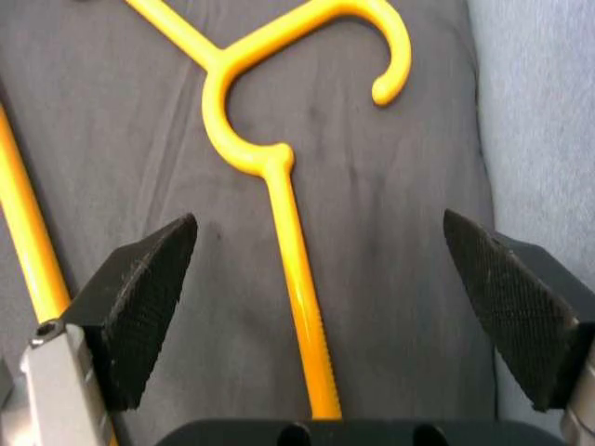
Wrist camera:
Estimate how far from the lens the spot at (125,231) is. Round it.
15 centimeters
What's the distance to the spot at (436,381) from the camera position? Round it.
14 centimeters
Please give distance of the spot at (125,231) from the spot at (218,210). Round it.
5 centimeters
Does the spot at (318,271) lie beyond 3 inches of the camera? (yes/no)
yes
